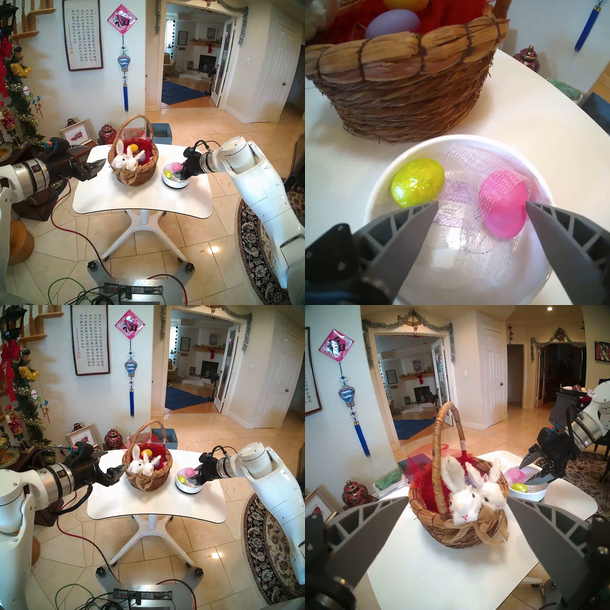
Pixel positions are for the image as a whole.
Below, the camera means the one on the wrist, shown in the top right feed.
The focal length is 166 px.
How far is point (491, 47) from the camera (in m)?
0.143
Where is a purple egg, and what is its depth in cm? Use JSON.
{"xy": [392, 22], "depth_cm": 11.9}
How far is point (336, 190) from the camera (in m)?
0.155
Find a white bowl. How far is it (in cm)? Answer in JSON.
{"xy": [373, 203], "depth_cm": 10.7}
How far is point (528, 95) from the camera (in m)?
0.285
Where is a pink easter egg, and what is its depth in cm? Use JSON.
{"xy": [503, 203], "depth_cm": 12.2}
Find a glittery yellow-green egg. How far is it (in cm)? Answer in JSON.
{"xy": [418, 189], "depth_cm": 11.8}
